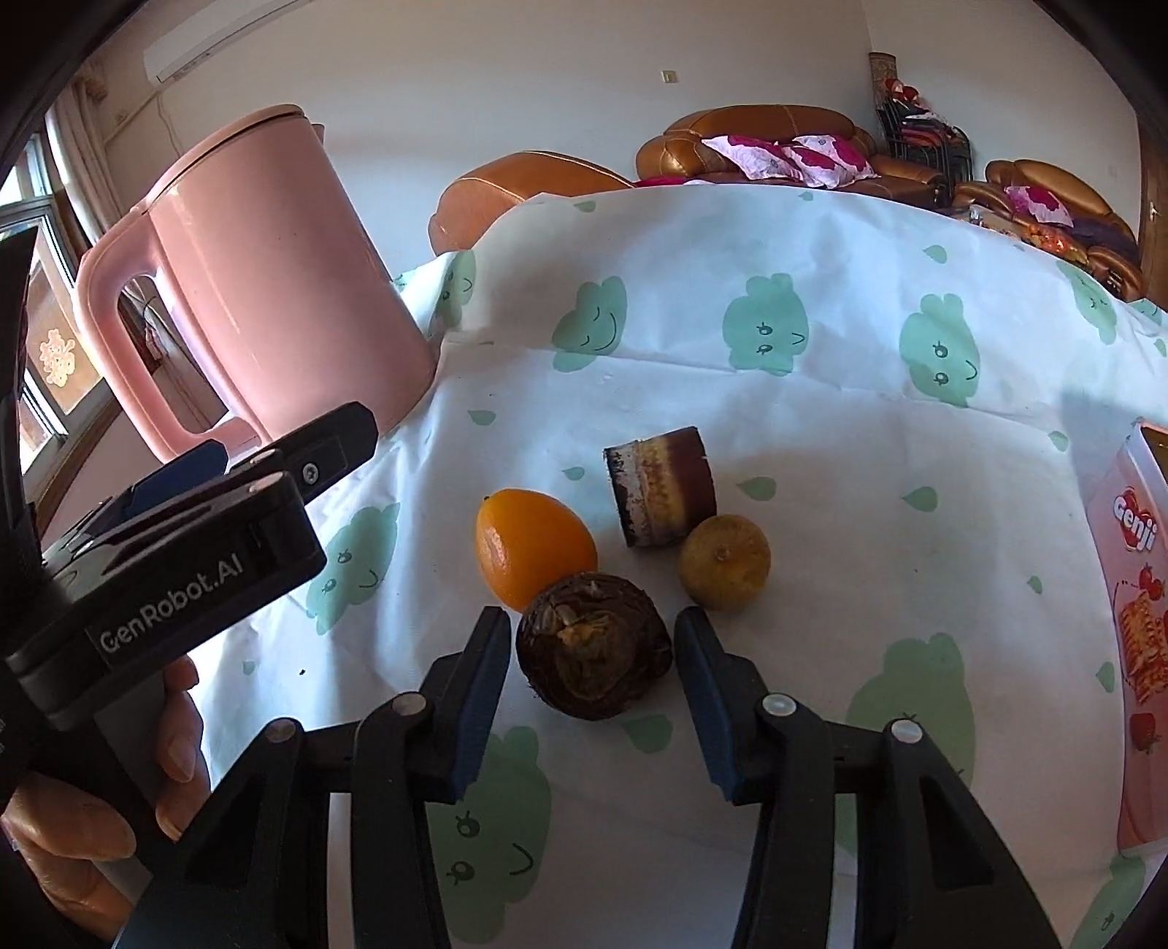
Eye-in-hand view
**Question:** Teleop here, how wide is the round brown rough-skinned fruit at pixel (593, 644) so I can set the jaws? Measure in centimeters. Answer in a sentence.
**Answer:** The round brown rough-skinned fruit at pixel (593, 644) is roughly 3.6 centimeters across.

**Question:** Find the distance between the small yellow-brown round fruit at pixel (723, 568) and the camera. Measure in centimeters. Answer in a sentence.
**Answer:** The estimated depth of the small yellow-brown round fruit at pixel (723, 568) from the camera is 11.2 centimeters.

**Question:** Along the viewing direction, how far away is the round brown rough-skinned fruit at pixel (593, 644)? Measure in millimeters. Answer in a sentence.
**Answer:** The round brown rough-skinned fruit at pixel (593, 644) appears at a camera distance of 99 millimeters.

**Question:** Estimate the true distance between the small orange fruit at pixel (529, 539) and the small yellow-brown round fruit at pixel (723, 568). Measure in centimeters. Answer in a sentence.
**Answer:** A string stretched from the small orange fruit at pixel (529, 539) to the small yellow-brown round fruit at pixel (723, 568) would measure 5.2 centimeters.

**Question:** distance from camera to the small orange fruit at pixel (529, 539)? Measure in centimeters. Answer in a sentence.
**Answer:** Relative to the camera, the small orange fruit at pixel (529, 539) sits at a depth of 11.9 centimeters.

